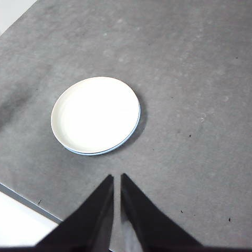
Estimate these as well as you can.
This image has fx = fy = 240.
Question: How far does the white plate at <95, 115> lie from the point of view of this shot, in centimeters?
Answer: 54.8 centimeters

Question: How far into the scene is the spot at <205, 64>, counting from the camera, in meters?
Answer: 0.576 meters

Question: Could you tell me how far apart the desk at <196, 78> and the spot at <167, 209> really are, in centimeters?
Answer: 30.6 centimeters

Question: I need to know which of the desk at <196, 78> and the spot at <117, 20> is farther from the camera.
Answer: the spot at <117, 20>

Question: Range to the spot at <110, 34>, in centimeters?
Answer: 71.8 centimeters

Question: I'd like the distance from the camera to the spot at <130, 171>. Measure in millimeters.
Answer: 468 millimeters

